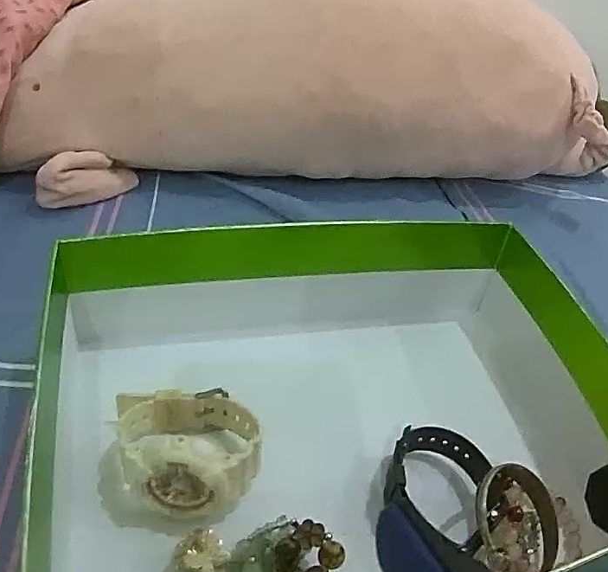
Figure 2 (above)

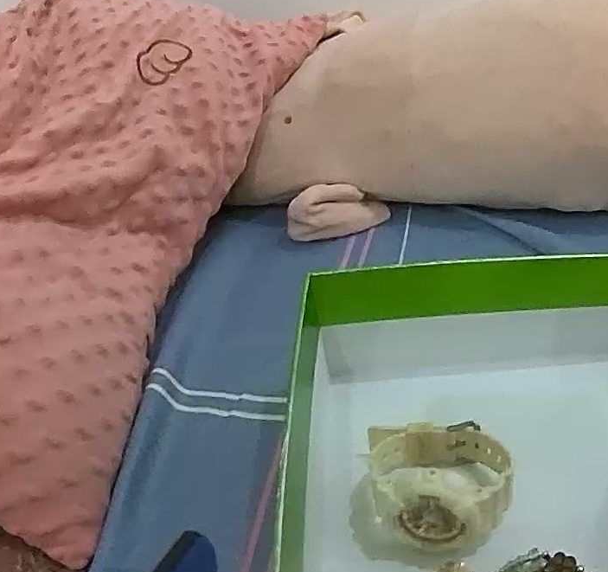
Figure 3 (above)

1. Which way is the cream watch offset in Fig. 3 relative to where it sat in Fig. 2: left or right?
right
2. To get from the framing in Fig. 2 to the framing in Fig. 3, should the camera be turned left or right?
left
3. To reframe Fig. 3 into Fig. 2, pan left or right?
right
